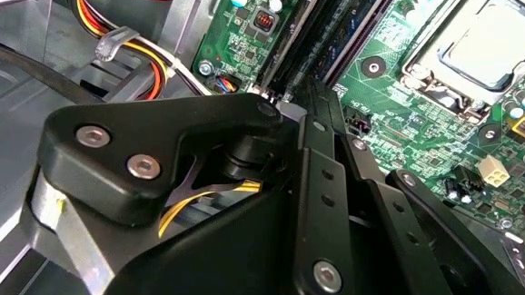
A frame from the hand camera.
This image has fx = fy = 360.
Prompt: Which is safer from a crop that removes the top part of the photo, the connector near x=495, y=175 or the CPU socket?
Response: the connector

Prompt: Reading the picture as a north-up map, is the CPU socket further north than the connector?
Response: yes

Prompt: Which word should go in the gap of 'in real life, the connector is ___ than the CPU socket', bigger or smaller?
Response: smaller

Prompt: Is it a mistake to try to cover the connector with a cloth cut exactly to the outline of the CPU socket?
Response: no

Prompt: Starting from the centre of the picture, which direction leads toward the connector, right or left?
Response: right

